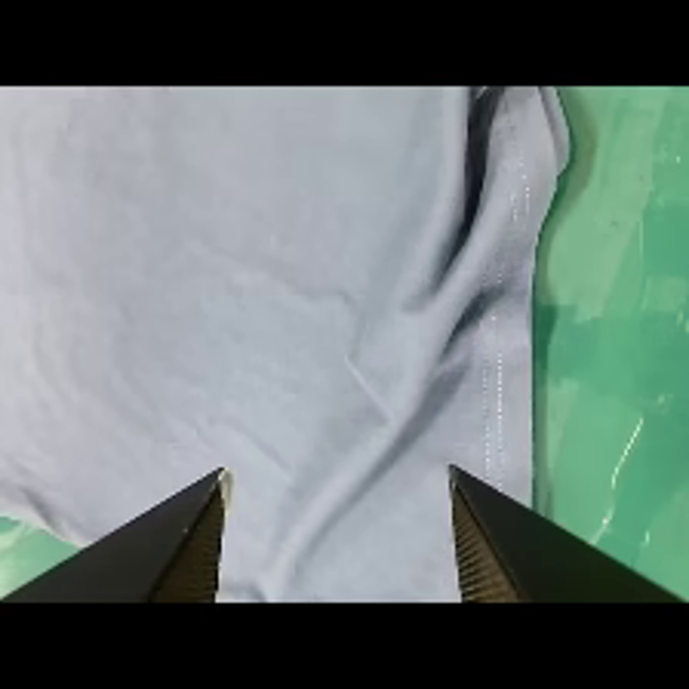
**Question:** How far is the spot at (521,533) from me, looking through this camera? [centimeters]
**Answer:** Roughly 13.3 centimeters from the viewpoint.

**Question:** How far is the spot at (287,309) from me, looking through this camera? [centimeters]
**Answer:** Roughly 34.6 centimeters from the viewpoint.

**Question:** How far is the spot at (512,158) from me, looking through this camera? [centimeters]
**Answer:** Roughly 28.6 centimeters from the viewpoint.

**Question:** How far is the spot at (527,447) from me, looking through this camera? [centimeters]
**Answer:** Roughly 31.9 centimeters from the viewpoint.

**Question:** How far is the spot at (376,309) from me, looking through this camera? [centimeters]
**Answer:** Roughly 32.7 centimeters from the viewpoint.

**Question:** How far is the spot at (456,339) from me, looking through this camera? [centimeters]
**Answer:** Roughly 31.4 centimeters from the viewpoint.

